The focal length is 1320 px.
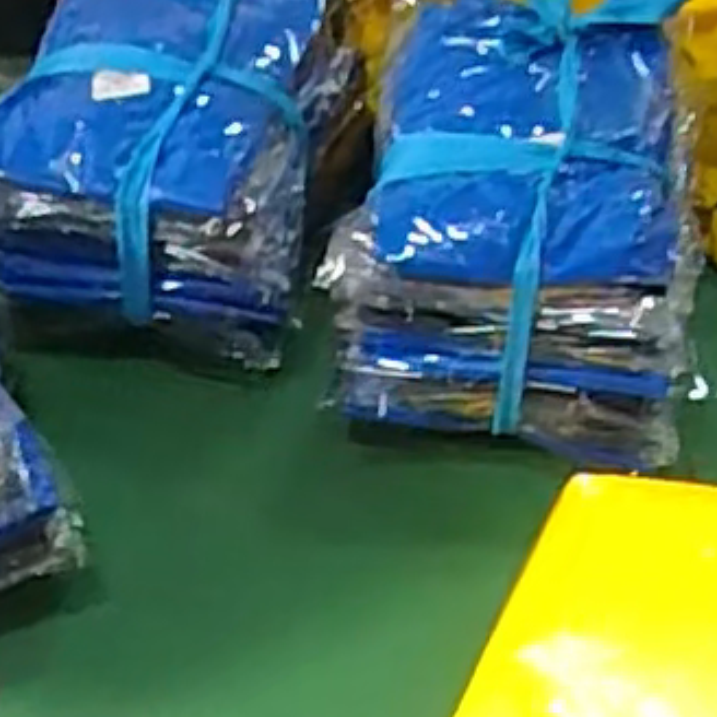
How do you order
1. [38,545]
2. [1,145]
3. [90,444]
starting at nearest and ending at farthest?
[38,545]
[1,145]
[90,444]

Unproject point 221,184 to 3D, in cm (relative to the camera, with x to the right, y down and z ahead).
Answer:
(-9.1, -11.7, 89.6)

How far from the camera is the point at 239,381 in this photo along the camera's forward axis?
39.89 inches

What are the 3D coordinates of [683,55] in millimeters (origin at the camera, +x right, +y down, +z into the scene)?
(270, -252, 1079)

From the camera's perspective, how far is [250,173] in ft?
3.01

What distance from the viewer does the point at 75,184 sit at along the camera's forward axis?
0.91 meters

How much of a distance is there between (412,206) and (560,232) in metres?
0.10

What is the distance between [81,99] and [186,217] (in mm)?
117

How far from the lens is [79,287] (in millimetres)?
967

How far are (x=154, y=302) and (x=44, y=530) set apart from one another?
0.680 ft

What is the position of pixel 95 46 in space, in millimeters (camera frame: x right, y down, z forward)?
(-188, -224, 968)

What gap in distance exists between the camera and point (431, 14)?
3.336ft

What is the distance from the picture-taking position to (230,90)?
92.8 centimetres

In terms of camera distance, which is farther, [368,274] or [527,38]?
[527,38]

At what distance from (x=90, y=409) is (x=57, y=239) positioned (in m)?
0.15

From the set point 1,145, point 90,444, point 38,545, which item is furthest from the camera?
point 90,444

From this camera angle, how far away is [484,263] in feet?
2.81

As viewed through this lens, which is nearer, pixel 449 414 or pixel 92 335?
pixel 449 414

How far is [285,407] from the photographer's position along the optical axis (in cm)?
101.6

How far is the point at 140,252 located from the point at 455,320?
0.23 metres

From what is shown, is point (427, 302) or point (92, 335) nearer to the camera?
point (427, 302)

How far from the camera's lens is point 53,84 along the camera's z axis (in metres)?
0.94

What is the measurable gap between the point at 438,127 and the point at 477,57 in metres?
0.07
